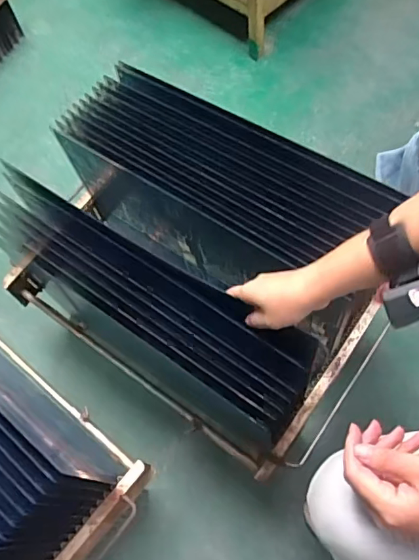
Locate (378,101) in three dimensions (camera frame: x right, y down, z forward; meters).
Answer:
(0.424, -0.449, 1.236)

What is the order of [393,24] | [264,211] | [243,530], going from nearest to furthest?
[264,211] → [243,530] → [393,24]

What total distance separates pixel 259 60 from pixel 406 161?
758 mm

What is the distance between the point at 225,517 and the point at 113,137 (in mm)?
647

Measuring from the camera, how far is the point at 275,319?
514mm

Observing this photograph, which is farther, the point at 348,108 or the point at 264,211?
the point at 348,108

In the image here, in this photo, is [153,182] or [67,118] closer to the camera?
[153,182]

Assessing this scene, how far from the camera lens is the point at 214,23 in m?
1.361

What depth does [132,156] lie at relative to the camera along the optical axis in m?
0.694

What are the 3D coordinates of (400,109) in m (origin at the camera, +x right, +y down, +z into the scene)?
(0.473, -0.419, 1.212)

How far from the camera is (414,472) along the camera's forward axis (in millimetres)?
393

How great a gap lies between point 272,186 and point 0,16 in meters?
1.088

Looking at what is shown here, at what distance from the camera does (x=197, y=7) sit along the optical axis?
1378mm

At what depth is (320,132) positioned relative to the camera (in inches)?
47.77

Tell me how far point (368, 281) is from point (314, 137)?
82.5 cm

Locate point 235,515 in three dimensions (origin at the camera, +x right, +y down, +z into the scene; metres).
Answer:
(0.044, 0.404, 0.855)

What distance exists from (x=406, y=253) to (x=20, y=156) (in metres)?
1.105

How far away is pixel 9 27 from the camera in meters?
1.365

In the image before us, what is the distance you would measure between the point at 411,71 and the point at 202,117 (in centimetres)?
85.4

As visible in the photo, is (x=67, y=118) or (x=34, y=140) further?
(x=34, y=140)

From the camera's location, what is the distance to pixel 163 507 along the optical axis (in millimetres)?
862

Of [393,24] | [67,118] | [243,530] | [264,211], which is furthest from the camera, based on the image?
[393,24]

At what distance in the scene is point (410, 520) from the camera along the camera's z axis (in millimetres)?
384
